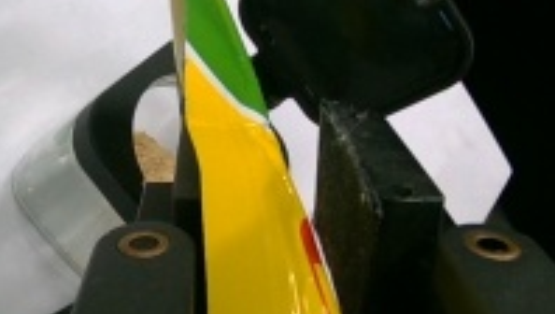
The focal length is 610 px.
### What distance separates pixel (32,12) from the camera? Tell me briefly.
That's 28.1 cm.

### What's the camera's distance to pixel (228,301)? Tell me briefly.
It's about 7.7 cm away.

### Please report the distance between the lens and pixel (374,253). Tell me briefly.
I'd estimate 8.5 cm.

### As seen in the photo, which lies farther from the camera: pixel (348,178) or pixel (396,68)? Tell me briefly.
Pixel (396,68), it's more distant.

